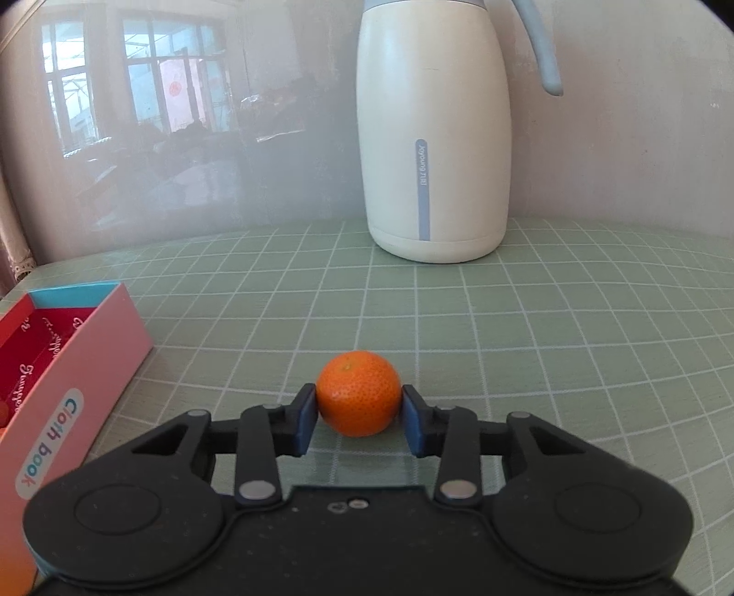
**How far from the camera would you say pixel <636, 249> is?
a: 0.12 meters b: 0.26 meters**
b: 0.26 meters

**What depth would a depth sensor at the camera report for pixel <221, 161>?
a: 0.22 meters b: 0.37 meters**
b: 0.37 meters

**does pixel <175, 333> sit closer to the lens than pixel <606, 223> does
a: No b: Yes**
b: Yes

